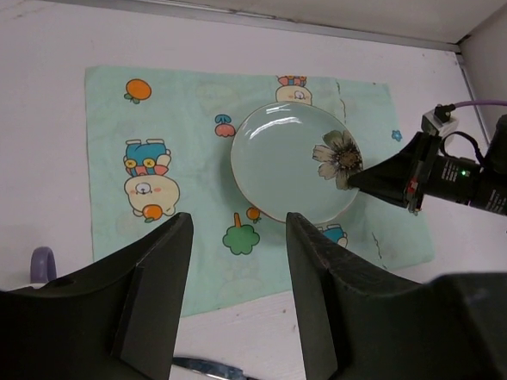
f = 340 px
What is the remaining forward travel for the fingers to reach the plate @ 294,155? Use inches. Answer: 11.2 inches
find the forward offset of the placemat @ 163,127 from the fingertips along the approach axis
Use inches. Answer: 11.6 inches
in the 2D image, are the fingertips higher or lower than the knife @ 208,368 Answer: Higher
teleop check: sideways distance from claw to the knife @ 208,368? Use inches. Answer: 1.9 inches left
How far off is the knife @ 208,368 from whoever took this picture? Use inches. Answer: 16.8 inches
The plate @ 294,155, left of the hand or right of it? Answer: Right
